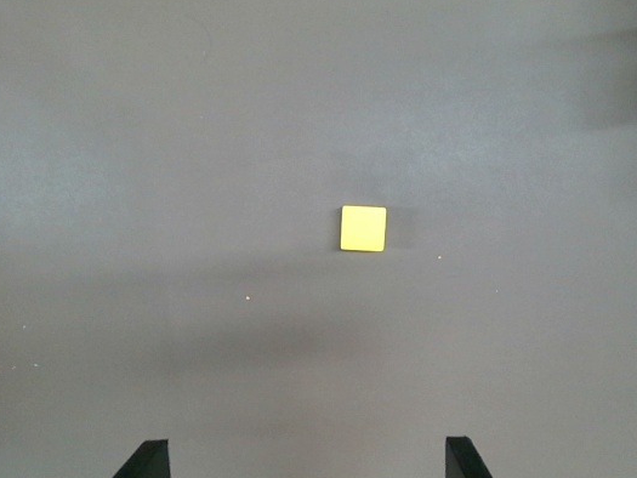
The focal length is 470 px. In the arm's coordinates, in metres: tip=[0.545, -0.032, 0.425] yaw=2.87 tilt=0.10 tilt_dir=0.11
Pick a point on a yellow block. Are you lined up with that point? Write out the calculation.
Yellow block: at (364, 222)
Where the gripper would land: (357, 271)
Offset right in the picture ≈ 0.010 m
Offset up in the picture ≈ 0.062 m
Picture right, in the arm's axes = (cos(yaw), sin(yaw)) = (cos(2.87), sin(2.87)) = (-0.963, 0.268)
Picture up, in the arm's axes = (-sin(yaw), cos(yaw)) = (-0.268, -0.963)
Move = offset right * picture right + offset up * picture up = 0.010 * (-0.963, 0.268) + 0.062 * (-0.268, -0.963) = (-0.026, -0.057) m
Target = tip + move = (0.545, -0.032) + (-0.026, -0.057) = (0.519, -0.089) m
Distance to move = sqrt((-0.026)^2 + (-0.057)^2) = 0.063 m
Lined up (within 0.02 m)? 0.063 >= 0.02, so no
